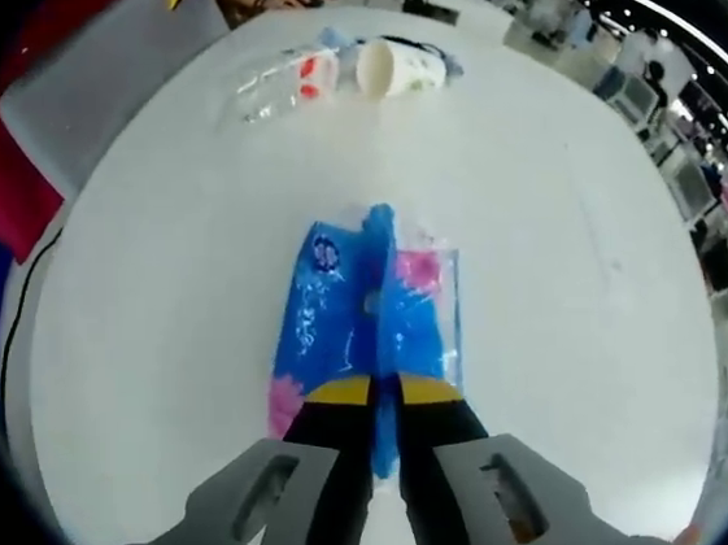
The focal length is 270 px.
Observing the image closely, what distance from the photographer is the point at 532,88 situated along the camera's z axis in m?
0.37

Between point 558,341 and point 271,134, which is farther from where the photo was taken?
point 271,134

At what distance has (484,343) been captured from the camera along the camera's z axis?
0.540 feet

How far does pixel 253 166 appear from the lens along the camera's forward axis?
0.648ft

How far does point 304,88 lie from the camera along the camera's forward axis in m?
0.22

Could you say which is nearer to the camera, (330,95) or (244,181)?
(244,181)

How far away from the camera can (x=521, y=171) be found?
24.3cm

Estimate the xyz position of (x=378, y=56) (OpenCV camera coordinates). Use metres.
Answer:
(0.010, -0.218, 0.217)

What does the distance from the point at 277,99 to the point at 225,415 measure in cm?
26.0

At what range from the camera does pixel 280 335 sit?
14.3cm

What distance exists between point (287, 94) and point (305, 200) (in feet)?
0.41

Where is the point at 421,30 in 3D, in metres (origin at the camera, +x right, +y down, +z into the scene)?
(0.113, -0.522, 0.415)

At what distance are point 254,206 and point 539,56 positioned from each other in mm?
5127

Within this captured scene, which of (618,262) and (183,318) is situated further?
(618,262)

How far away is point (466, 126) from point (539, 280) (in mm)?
186

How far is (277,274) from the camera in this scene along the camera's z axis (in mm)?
166

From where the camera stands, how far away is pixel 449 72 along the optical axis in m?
0.28

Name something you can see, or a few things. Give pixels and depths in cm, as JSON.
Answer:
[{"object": "blue bag", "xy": [365, 313], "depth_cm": 15.0}]
